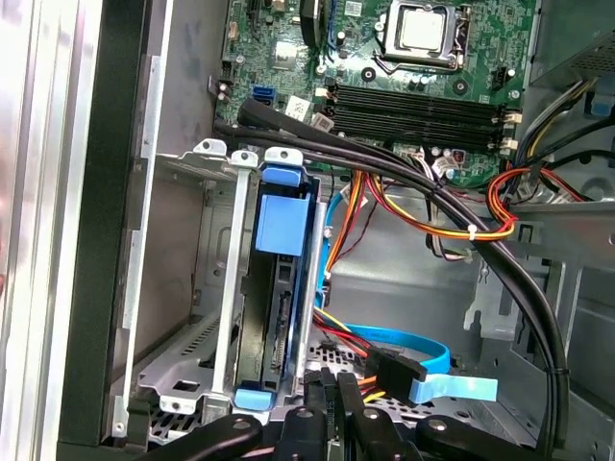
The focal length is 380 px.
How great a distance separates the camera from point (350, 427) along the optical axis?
0.364ft

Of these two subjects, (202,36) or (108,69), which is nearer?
(108,69)

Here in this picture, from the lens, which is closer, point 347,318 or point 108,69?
point 108,69

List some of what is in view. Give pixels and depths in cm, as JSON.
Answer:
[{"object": "disk", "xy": [281, 279], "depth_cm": 18.4}]

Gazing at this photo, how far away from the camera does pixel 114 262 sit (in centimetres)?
16.2

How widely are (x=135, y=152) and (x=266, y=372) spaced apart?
0.118m

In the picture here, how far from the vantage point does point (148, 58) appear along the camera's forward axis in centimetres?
16.3

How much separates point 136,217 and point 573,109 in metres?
0.345

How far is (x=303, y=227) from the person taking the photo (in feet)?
0.579

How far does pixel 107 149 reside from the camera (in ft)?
0.524

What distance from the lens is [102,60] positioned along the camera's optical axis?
0.519ft

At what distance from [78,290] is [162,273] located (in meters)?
0.092

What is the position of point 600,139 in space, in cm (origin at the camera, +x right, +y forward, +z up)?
(24.4, 31.3, 8.0)

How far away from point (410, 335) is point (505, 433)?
7.4cm

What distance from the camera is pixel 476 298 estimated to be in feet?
0.894

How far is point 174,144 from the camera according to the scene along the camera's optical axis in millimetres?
250

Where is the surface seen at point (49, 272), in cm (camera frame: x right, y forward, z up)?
(-23.7, 34.5, -3.4)

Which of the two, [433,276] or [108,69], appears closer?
[108,69]
